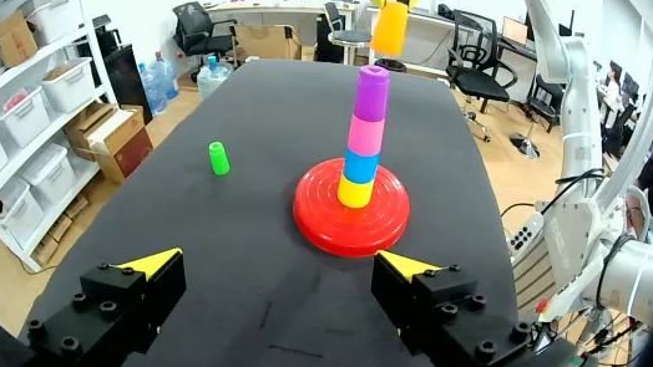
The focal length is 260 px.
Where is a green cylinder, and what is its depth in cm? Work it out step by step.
Pixel: (218, 158)
Edges: (214, 141), (222, 174)
Span in the image = sqrt((222 - 214)^2 + (174 - 141)^2) = 34 px
Real span: about 6.2 cm
Depth = focal length * real span / span in the image = 260 * 6.2 / 34 = 47.4 cm
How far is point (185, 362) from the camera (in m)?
0.216
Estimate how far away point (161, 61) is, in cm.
224.3
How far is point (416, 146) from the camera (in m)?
0.516
